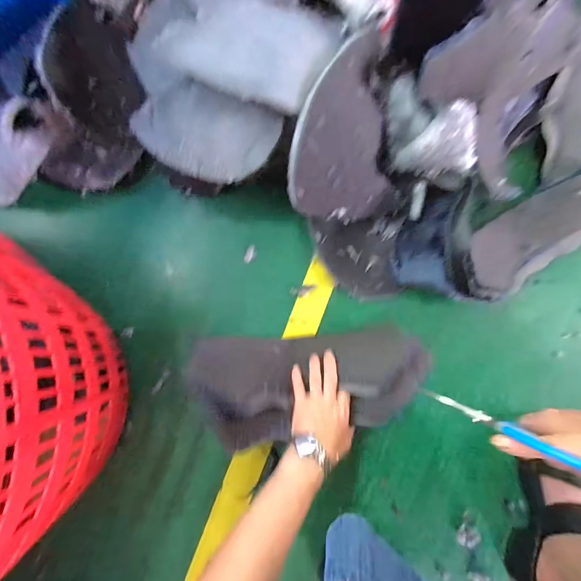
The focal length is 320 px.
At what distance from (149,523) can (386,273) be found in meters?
0.53

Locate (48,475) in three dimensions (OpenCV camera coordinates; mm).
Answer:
(-239, 183, 313)

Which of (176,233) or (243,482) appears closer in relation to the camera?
(243,482)

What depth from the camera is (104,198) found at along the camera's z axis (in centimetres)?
54.4

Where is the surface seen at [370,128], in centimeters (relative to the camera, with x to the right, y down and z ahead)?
(10.5, -21.3, 41.4)

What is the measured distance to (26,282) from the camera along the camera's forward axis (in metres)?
0.38

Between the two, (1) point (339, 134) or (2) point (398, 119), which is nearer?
(1) point (339, 134)

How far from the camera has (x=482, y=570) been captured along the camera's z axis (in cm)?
44.7

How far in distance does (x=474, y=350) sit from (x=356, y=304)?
0.20 metres

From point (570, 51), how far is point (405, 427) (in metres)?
0.61

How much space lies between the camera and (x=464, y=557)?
0.45 metres

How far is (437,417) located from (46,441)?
1.599 feet

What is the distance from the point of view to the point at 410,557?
1.480ft

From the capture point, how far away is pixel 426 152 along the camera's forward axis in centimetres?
41.4

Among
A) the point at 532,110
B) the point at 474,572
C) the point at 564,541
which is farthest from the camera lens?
the point at 532,110

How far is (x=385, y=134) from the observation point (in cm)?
44.7

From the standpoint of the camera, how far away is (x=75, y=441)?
0.35 meters

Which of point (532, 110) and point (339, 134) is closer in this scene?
point (339, 134)

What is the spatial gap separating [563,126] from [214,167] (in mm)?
541

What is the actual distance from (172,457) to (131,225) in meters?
0.39

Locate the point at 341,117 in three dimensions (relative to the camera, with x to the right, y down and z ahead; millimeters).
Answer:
(62, -208, 381)

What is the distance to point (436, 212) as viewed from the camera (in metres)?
0.43

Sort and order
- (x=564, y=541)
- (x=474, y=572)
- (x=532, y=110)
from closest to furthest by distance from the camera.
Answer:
(x=564, y=541)
(x=474, y=572)
(x=532, y=110)
